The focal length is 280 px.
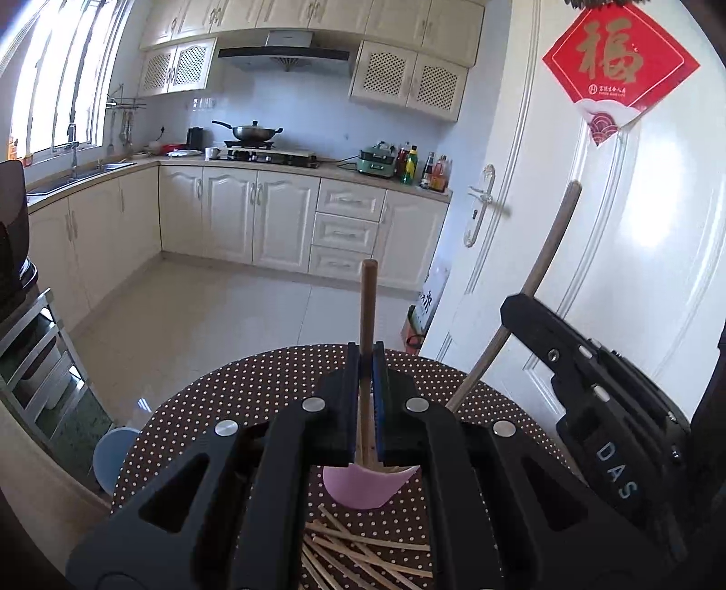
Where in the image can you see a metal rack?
(41, 372)

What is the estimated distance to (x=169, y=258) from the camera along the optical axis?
1762mm

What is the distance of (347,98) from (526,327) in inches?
83.29

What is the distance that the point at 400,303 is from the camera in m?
1.85

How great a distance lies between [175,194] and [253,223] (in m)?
0.64

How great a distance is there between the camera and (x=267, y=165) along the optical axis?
1530 millimetres

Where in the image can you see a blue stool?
(114,459)

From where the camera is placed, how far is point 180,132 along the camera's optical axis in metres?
1.75

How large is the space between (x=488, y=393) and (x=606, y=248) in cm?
32.3

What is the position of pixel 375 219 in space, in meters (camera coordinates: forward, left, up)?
(1.705, -0.060, 0.375)

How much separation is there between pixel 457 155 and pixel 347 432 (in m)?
1.84

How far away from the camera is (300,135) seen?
1.86m

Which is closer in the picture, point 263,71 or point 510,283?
point 510,283

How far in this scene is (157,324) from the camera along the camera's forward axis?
1193 millimetres

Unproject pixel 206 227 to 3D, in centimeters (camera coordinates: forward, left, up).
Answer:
(168.1, 109.2, 36.1)

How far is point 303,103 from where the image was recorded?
1741 mm

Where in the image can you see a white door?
(613, 250)

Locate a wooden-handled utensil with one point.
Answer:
[368,309]

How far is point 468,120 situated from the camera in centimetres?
147.6

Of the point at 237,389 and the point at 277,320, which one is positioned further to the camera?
the point at 277,320

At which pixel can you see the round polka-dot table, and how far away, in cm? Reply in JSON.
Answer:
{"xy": [272, 381], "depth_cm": 35.2}

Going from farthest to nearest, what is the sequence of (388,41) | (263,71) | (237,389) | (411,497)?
(263,71) → (388,41) → (237,389) → (411,497)

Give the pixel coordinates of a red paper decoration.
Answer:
[620, 59]
